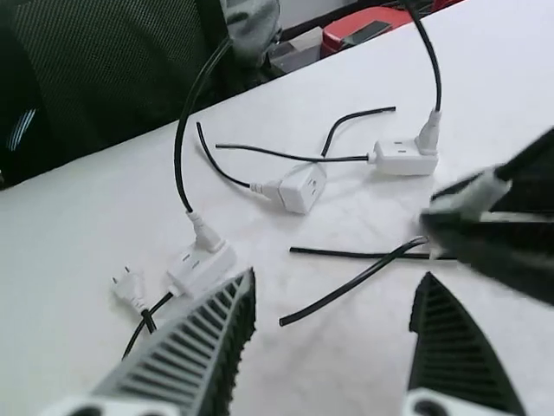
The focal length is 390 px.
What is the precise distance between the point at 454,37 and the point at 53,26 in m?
0.411

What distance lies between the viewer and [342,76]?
381 mm

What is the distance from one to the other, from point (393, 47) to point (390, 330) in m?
0.290

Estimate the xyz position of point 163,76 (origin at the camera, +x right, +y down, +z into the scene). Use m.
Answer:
(-0.134, -0.161, 0.505)

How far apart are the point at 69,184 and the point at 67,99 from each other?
160mm

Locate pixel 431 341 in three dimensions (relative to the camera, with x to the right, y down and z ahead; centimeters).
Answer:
(4.0, 3.4, 9.6)

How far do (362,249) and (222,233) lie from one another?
10.1 centimetres

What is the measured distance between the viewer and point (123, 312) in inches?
10.50

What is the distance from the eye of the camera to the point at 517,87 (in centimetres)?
33.2

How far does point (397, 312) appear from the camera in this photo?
0.768 feet

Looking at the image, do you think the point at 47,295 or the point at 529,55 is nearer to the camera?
the point at 47,295

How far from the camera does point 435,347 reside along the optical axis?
0.095 meters

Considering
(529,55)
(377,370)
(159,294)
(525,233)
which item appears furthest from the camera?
(529,55)

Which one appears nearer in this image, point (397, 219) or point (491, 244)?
point (491, 244)

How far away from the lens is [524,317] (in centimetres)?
22.0

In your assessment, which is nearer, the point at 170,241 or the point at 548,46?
the point at 170,241

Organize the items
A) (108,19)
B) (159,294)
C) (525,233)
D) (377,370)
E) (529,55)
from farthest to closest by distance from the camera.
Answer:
(108,19)
(529,55)
(159,294)
(377,370)
(525,233)

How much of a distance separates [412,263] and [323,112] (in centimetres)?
16.4

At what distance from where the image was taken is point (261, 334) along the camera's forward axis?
24.0 centimetres

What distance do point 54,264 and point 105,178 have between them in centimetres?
8.6

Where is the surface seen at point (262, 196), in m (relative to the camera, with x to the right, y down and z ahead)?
(-0.004, -0.005, 0.307)

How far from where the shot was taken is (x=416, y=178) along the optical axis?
0.291 m

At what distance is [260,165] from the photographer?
1.074ft
